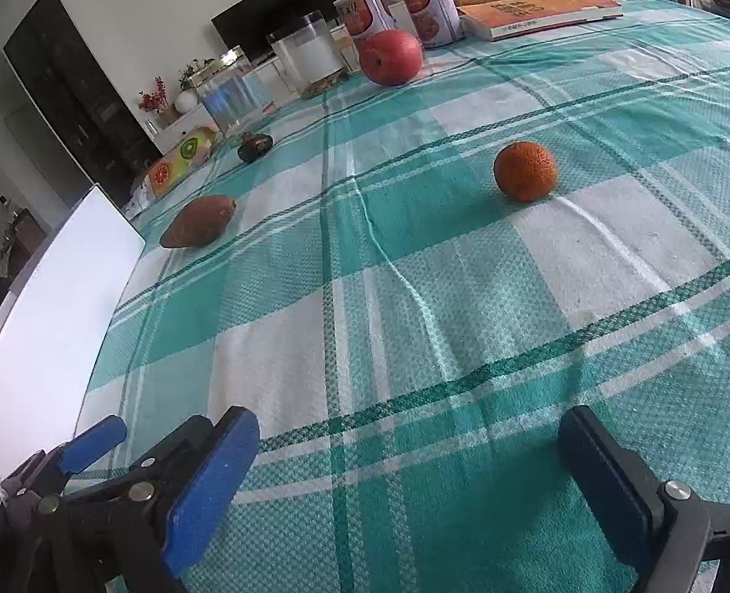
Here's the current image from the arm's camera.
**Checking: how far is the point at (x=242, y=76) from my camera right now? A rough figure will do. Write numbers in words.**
forty-four centimetres

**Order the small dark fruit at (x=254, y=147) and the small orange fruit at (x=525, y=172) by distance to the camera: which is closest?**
the small orange fruit

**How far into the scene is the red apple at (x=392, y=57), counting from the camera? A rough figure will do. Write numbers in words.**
thirty-four centimetres

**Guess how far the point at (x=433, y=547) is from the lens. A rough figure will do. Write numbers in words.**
ten centimetres

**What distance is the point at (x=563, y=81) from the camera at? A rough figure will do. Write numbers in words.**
twenty-four centimetres

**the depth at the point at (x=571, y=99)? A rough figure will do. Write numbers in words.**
twenty-two centimetres

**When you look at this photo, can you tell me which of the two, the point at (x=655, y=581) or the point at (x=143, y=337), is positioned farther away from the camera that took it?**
the point at (x=143, y=337)

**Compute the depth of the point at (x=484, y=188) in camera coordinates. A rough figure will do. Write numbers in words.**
nineteen centimetres

